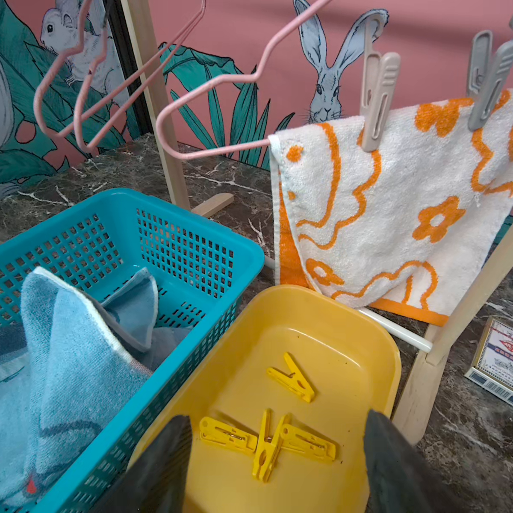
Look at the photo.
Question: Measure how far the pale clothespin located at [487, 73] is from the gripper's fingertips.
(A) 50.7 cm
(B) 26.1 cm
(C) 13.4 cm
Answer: B

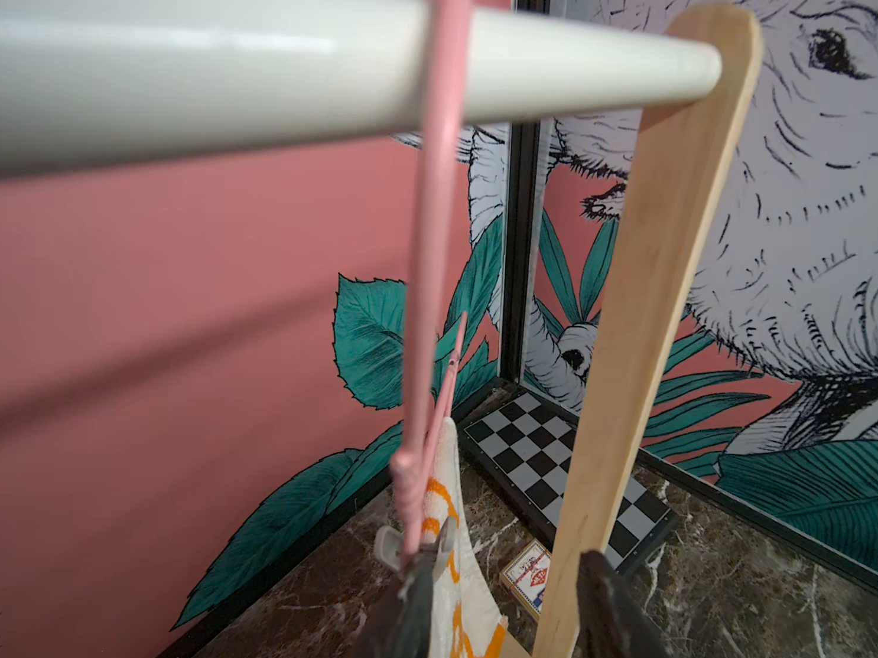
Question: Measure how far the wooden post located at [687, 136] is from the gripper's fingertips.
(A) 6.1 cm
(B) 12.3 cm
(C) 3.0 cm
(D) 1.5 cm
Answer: B

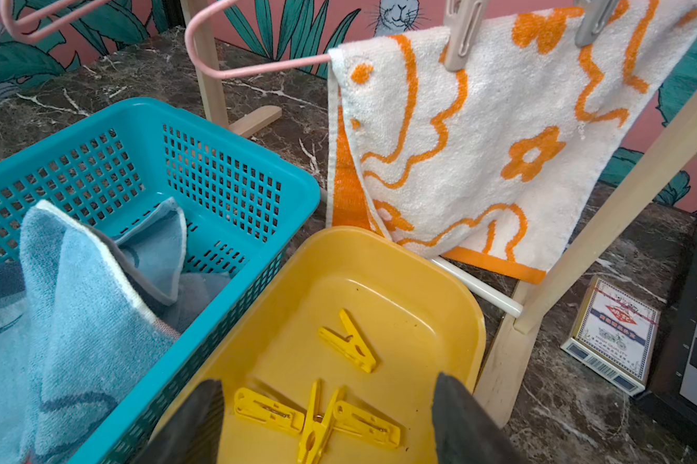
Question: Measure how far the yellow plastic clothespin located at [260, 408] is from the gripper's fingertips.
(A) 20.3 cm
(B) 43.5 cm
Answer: A

